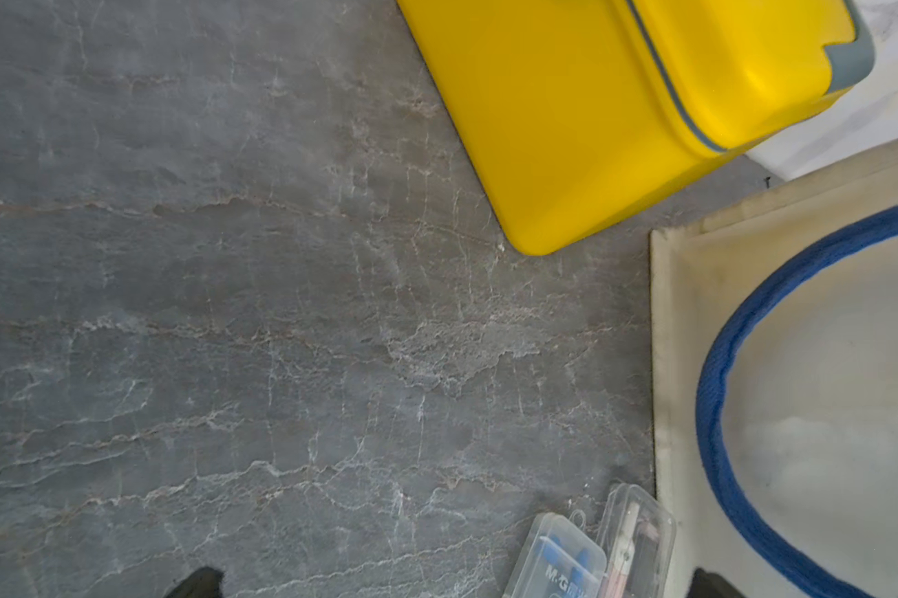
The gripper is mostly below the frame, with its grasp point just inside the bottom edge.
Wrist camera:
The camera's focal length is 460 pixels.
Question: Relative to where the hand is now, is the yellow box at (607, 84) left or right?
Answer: right

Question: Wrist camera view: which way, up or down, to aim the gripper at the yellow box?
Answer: up

